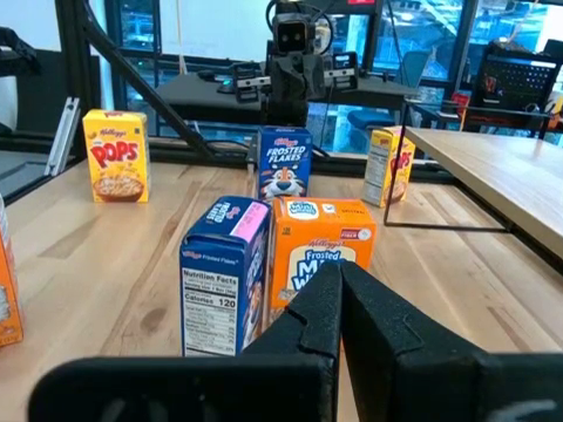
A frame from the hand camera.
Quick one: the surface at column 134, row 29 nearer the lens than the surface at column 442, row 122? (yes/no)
No
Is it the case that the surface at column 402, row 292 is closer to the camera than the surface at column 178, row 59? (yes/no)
Yes
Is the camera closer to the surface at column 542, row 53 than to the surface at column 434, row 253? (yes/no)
No
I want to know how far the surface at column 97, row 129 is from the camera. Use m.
0.51 m
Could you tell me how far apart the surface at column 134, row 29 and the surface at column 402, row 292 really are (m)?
3.62 m
